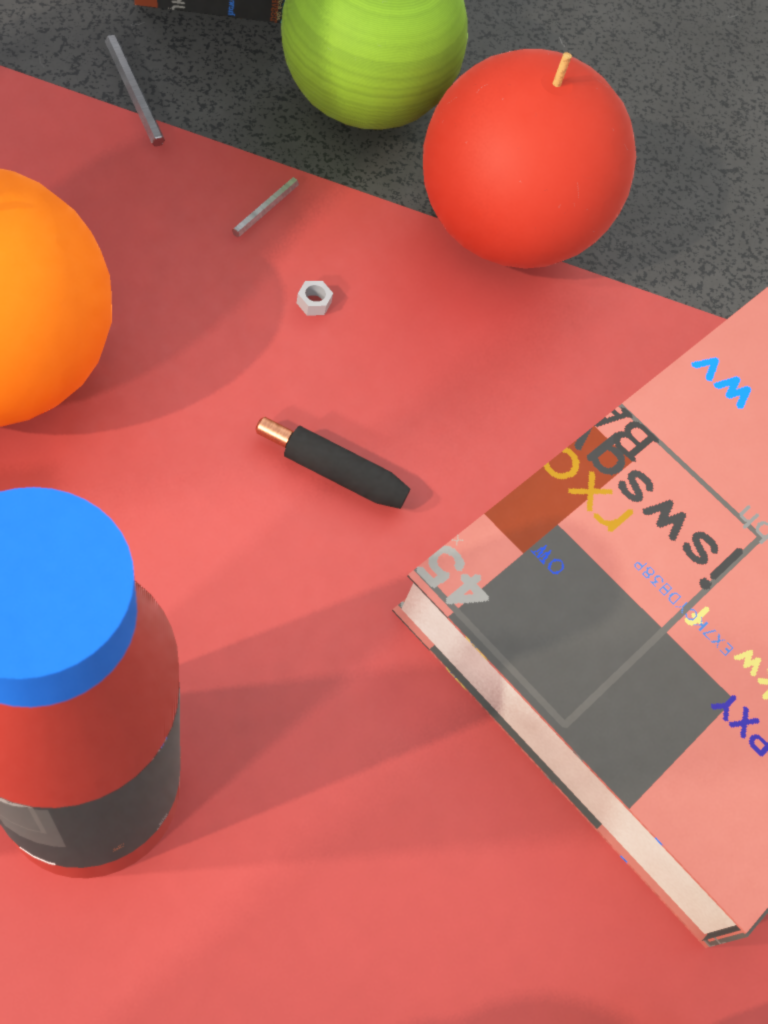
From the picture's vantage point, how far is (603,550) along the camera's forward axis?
295 mm

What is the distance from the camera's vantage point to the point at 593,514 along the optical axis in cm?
30.0

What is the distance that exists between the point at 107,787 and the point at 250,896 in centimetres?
8.6

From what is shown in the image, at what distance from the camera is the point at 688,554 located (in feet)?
0.981

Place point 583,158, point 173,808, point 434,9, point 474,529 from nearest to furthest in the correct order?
point 173,808 < point 474,529 < point 583,158 < point 434,9

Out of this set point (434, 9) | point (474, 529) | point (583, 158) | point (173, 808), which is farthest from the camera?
point (434, 9)

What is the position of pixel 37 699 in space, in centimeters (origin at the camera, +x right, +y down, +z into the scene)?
(-5.0, 2.7, 16.0)

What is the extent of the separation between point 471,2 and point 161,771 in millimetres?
336

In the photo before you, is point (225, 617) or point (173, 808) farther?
point (225, 617)

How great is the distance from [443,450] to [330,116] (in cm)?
12.7

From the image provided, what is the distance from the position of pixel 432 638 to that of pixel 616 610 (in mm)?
50

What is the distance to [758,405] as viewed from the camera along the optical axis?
12.86 inches

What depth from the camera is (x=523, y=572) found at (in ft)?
0.946

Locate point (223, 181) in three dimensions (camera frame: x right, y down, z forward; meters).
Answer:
(-0.053, -0.110, 0.365)

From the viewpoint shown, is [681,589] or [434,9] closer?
[681,589]

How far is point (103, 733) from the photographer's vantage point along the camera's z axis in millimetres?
178

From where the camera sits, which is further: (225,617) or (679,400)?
(679,400)

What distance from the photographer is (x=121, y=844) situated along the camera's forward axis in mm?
237

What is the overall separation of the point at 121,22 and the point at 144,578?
0.710 ft

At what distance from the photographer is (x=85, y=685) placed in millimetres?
163

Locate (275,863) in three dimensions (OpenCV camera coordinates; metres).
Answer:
(-0.026, 0.086, 0.269)

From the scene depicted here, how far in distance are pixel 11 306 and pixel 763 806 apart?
8.62 inches

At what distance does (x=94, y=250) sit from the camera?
287mm
